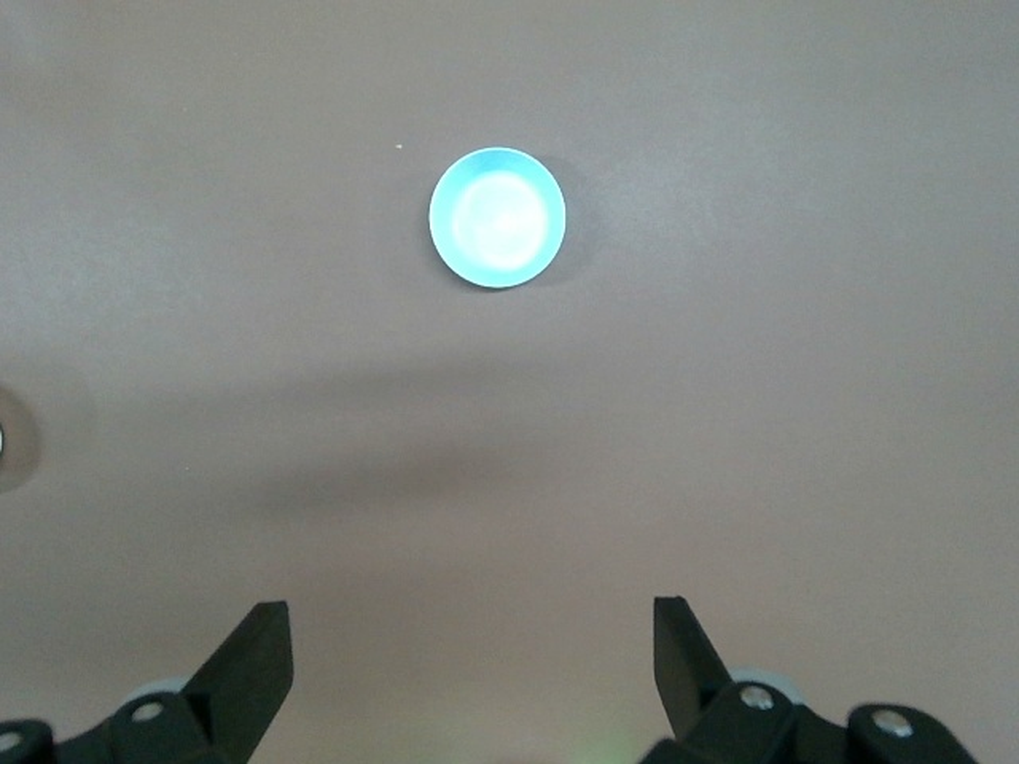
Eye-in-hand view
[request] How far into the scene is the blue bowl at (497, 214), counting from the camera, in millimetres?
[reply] 580 millimetres.
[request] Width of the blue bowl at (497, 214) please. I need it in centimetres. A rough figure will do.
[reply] Approximately 12 centimetres.
